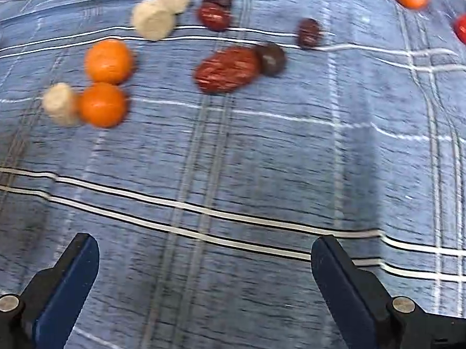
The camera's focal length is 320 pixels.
the wrinkled red date seen at (230, 68) measured length: 44 millimetres
required jaw opening for the wrinkled red date seen at (230, 68): 28 millimetres
measured distance the orange seen at (108, 62) to the wrinkled red date seen at (230, 68): 89 millimetres
